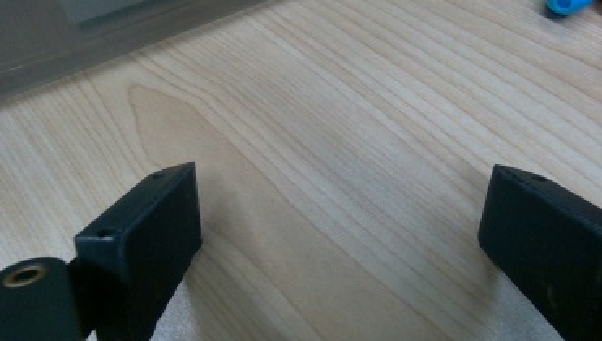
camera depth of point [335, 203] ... 10.6 cm
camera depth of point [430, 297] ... 9.3 cm
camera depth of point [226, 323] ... 9.2 cm
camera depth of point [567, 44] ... 13.5 cm
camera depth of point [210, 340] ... 9.0 cm
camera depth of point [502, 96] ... 12.3 cm
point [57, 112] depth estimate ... 12.4 cm
